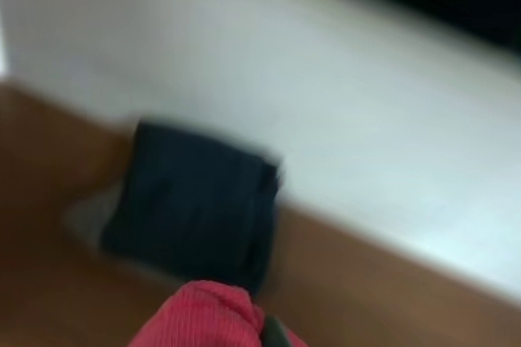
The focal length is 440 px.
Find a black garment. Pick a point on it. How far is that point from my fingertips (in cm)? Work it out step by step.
Where the fingertips would meet: at (254, 338), depth ~ 9.5 cm
Black garment: at (190, 224), depth ~ 67.3 cm
Ahead = object depth - fingertip depth = 67.3 - 9.5 = 57.8 cm
Right of the fingertips ~ -10.3 cm
Down from the fingertips ~ 2.8 cm
Total distance = sqrt(ahead**2 + right**2 + down**2) = sqrt(57.8**2 + (-10.3)**2 + 2.8**2) = 58.8 cm
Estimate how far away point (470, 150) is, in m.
0.671
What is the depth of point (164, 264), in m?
0.648
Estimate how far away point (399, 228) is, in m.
0.828
